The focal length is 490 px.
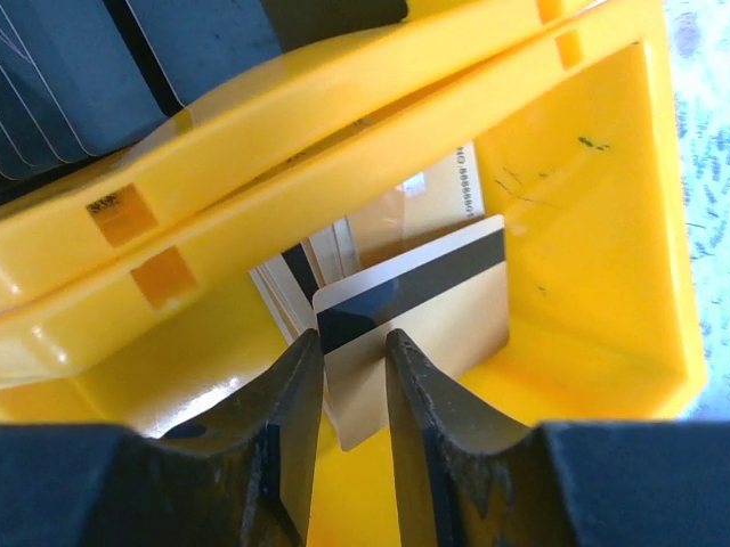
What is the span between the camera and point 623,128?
0.12 meters

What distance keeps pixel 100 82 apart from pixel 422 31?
8.0 cm

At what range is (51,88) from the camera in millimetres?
113

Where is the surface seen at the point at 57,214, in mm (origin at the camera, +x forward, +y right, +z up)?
(64, -41, 8)

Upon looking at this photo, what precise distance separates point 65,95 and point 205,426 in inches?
3.51

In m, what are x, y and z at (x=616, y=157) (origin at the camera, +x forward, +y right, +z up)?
(0.130, 0.066, 0.030)

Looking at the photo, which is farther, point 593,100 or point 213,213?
point 593,100

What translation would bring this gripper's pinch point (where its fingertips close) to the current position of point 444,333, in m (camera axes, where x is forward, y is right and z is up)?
(0.017, 0.030, 0.000)

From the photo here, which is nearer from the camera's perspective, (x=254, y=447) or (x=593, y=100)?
(x=254, y=447)

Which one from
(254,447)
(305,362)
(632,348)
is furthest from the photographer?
(632,348)

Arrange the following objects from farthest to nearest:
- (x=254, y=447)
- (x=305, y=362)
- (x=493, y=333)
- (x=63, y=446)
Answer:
1. (x=493, y=333)
2. (x=305, y=362)
3. (x=254, y=447)
4. (x=63, y=446)

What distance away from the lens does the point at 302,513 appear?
0.310 ft

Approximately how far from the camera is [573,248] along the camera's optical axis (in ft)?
0.52

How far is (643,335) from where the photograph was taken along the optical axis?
15.3 centimetres

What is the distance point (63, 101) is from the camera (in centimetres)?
11.4

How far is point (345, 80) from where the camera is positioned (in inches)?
3.10

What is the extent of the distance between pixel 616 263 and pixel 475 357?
5.7cm

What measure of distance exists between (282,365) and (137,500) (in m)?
0.08

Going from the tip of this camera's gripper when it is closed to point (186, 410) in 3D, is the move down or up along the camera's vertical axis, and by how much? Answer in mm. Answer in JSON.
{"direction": "down", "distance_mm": 22}

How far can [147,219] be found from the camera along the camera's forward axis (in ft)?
0.23

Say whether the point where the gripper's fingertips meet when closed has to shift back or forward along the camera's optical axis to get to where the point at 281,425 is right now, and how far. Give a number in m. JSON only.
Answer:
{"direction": "back", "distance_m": 0.074}

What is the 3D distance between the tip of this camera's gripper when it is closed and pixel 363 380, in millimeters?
13

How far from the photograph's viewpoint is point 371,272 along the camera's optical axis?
0.14 meters

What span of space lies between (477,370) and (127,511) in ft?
0.52

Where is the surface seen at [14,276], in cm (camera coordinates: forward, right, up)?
(6.5, -4.8, 0.0)

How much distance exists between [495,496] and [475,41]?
0.255 ft

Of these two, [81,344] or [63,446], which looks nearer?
[63,446]
